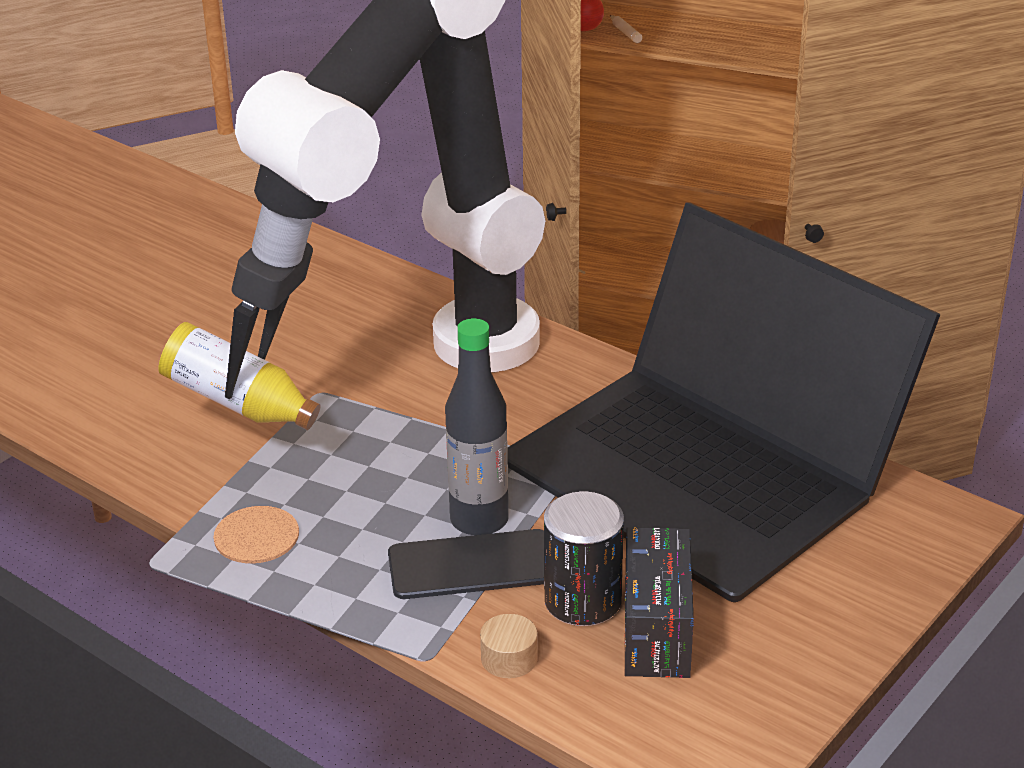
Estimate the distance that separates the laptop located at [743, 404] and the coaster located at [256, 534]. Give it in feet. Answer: 1.8
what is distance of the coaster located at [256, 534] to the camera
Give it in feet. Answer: 5.9
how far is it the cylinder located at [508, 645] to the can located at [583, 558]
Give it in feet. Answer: 0.3
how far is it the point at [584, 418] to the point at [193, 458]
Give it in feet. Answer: 1.4
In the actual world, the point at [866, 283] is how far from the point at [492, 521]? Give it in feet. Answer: 1.5
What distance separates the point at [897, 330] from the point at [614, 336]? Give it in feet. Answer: 5.3
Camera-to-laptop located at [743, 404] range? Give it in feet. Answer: 6.3
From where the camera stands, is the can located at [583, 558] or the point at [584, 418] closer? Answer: can located at [583, 558]
